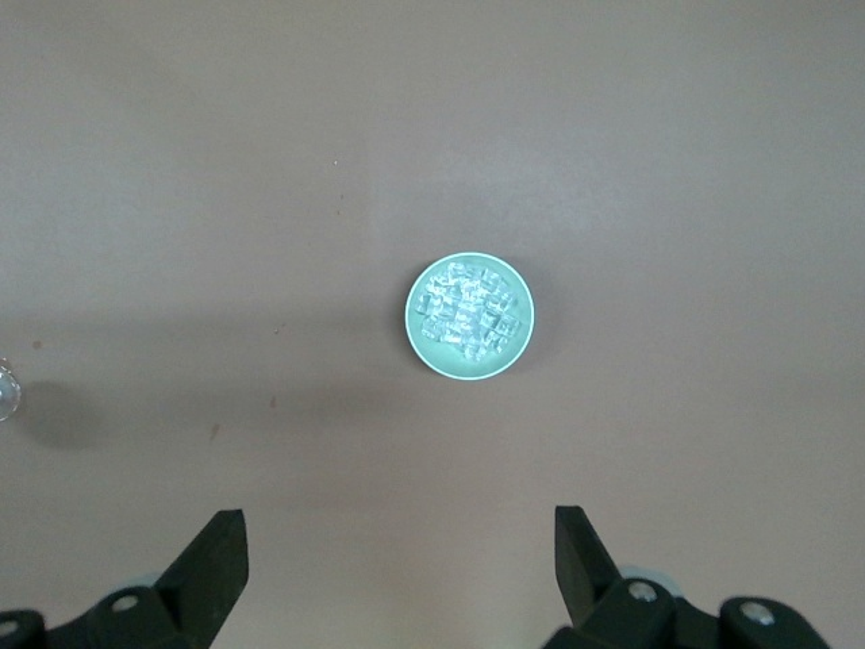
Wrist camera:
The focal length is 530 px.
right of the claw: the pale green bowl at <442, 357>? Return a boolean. True
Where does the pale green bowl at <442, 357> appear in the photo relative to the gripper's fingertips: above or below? In the photo, the pale green bowl at <442, 357> is above the gripper's fingertips.
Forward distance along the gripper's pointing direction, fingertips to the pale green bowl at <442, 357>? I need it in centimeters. Roughly 40.7cm ahead of the tips.
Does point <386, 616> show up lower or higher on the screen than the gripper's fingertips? In the 2D image, point <386, 616> appears lower than the gripper's fingertips.
